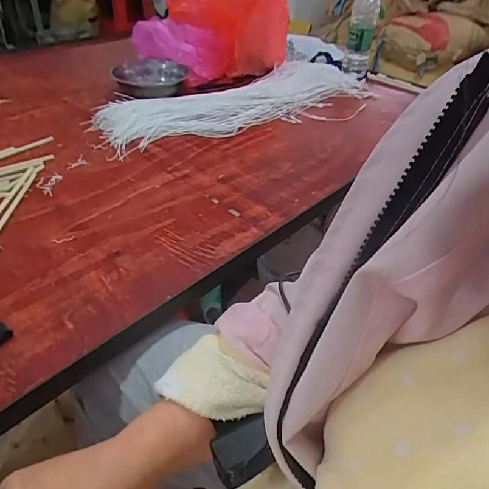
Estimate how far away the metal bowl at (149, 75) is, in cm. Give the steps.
Endpoints: (110, 72), (188, 72)
Actual span ≈ 16.2 cm
Span in the image = 188 - 110 = 78 px
Focal length ≈ 400 px
Distance from the camera = focal length × actual span / span in the image = 400 × 16.2 / 78 = 83.1 cm
